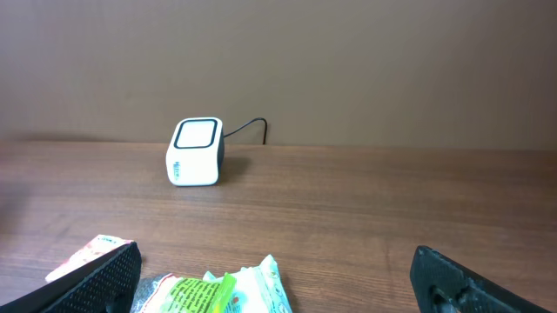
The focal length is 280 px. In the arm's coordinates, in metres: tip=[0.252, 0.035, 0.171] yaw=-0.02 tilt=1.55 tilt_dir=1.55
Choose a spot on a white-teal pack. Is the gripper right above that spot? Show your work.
White-teal pack: at (258, 294)
Spot straight below the gripper: below the picture
Error right in the picture: about -0.023 m
Error up in the picture: about 0.105 m
Picture right, in the arm's axes = (cos(yaw), sin(yaw)) = (cos(-0.02), sin(-0.02)) = (1.000, -0.020)
Picture up, in the arm's axes = (-sin(yaw), cos(yaw)) = (0.020, 1.000)
Move = error right * picture right + error up * picture up = -0.023 * (1.000, -0.020) + 0.105 * (0.020, 1.000) = (-0.021, 0.105) m
Target = tip + move = (0.252, 0.035) + (-0.021, 0.105) = (0.231, 0.140) m
Length of the move = sqrt((-0.021)^2 + 0.105^2) = 0.107 m
Lined up (within 0.02 m)? 0.107 >= 0.02, so no
